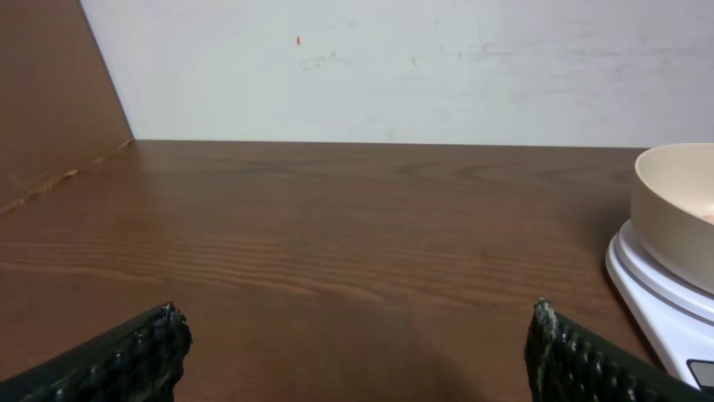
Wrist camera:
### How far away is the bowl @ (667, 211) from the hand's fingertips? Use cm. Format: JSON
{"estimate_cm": 26.5}

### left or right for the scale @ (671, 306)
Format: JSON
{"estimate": "right"}

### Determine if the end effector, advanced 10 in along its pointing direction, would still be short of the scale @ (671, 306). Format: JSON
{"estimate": false}

